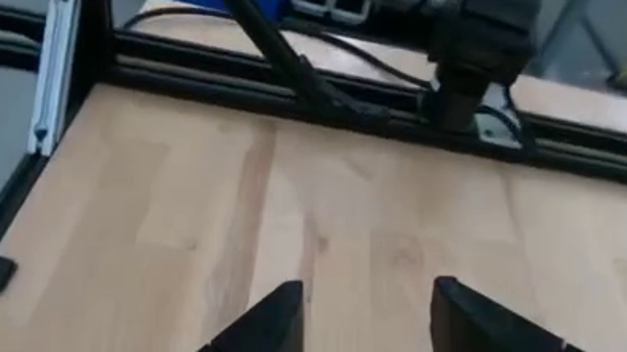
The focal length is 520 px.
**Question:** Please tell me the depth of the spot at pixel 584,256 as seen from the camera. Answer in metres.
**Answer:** It's roughly 0.468 metres from the lens.

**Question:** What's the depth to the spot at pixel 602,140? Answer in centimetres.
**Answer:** 57.9 centimetres from the camera.

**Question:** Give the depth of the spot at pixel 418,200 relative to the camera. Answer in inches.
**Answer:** It's 18.8 inches away.

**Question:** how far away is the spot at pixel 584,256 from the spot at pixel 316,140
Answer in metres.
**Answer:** About 0.275 metres, straight-line.

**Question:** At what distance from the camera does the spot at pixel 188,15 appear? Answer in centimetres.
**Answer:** It's 61.3 centimetres away.

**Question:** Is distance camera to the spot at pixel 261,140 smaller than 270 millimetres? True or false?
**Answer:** false

